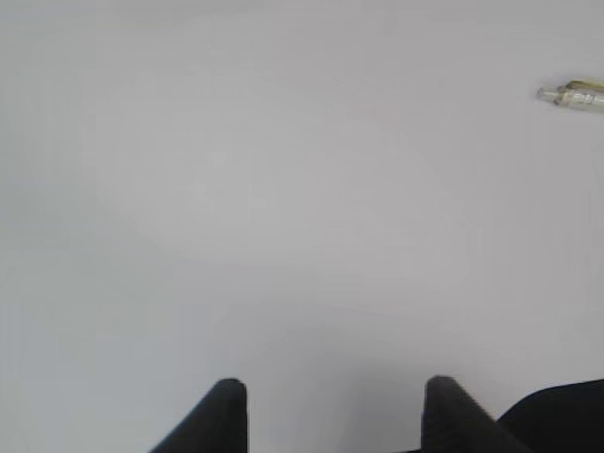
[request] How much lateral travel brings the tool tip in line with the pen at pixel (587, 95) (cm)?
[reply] 14.8 centimeters to the right
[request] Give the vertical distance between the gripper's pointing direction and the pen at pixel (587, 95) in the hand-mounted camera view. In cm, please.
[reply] 4.2 centimeters up
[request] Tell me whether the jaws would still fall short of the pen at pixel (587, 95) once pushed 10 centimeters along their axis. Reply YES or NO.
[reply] YES
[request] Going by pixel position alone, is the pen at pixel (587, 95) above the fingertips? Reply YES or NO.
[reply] YES
